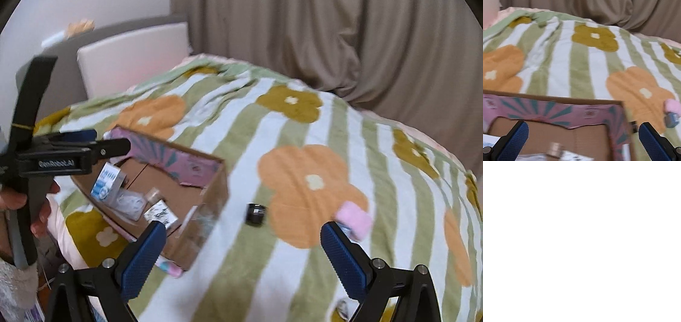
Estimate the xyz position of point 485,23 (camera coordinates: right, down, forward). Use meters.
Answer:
(-0.617, -0.369, 0.615)

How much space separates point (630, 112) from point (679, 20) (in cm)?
104.4

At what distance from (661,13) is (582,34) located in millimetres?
732

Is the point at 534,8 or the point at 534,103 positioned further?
the point at 534,8

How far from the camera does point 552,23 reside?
0.67 metres

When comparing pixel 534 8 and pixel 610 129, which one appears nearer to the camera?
pixel 610 129

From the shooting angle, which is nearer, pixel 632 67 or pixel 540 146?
pixel 540 146

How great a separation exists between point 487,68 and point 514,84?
11.4 centimetres

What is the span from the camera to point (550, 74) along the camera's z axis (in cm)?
42.4

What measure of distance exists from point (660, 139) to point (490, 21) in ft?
3.24

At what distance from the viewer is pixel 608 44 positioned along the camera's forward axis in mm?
637

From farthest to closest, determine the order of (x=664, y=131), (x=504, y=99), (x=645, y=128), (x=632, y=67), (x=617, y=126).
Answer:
(x=632, y=67), (x=664, y=131), (x=617, y=126), (x=504, y=99), (x=645, y=128)

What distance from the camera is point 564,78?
0.43 metres

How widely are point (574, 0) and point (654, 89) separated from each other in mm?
823

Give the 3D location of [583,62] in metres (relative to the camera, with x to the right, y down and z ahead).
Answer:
(0.007, -0.065, 0.485)

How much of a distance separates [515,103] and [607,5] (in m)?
0.83

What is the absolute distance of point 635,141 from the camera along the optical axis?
0.976 feet

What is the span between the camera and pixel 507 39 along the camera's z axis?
1.448 ft

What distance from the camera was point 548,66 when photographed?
1.506ft

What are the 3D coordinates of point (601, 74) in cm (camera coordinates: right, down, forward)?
(6.9, -2.0, 46.4)

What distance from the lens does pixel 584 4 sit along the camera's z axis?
82.0cm

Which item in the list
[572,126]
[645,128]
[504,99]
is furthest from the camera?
[572,126]

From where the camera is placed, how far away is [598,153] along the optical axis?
10.23 inches
